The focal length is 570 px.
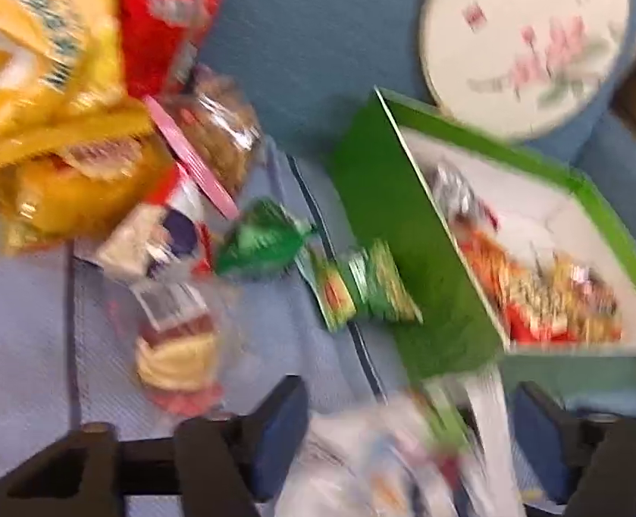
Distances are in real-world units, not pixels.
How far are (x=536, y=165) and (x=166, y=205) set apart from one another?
0.365m

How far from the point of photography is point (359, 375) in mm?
287

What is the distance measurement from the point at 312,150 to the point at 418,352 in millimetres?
180

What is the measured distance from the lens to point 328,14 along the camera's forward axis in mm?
348

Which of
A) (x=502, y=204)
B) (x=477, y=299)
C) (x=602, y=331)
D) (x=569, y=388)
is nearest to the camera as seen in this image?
(x=477, y=299)

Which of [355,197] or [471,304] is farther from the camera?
[355,197]

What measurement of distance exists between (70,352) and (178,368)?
0.044 meters

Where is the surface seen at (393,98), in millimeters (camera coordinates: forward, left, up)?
(382, -51, 112)

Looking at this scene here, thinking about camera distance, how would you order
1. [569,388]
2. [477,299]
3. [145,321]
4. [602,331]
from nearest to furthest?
1. [145,321]
2. [477,299]
3. [569,388]
4. [602,331]

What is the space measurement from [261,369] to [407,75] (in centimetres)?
25.4

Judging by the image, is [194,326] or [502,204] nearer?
[194,326]

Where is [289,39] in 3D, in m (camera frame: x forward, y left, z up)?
(0.351, 0.022, 0.142)

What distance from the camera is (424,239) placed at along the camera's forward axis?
31.0 cm

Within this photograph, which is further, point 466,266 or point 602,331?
point 602,331

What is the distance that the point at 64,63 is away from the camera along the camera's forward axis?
0.612 ft

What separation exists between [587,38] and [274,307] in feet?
1.133

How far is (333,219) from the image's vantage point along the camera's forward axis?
0.370 meters

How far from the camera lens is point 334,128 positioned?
0.408 m

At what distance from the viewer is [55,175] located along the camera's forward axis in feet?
0.691

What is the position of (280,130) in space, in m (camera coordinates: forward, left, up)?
(0.393, 0.028, 0.090)

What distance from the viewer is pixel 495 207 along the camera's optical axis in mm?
509

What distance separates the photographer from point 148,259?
218mm

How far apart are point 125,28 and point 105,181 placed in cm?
7.2
